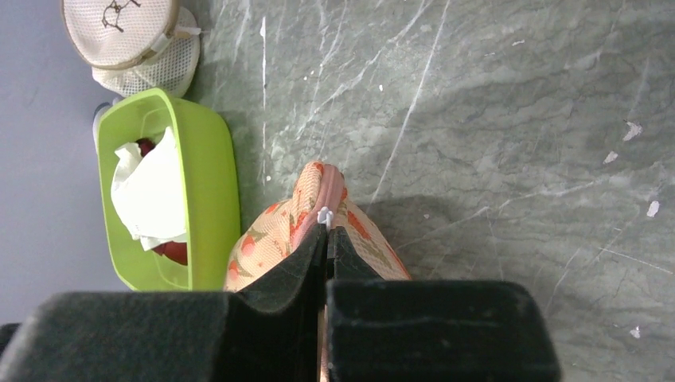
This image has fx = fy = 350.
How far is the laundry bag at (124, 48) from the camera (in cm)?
43.0
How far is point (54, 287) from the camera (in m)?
0.692
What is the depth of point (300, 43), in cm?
33.9
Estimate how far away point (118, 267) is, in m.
0.580
